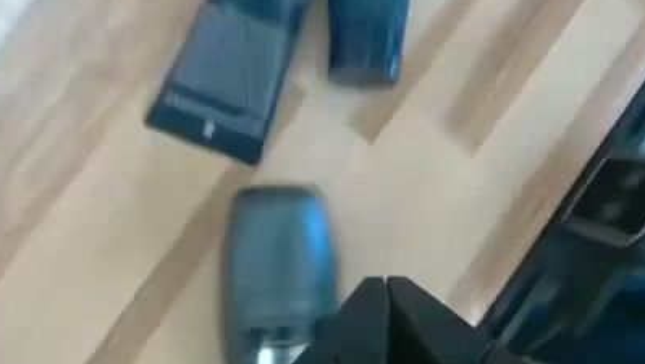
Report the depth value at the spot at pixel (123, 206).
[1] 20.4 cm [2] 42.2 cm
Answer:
1
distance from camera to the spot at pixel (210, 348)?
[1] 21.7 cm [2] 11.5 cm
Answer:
1
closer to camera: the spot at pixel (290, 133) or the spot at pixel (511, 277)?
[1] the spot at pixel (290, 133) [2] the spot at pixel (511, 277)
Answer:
1
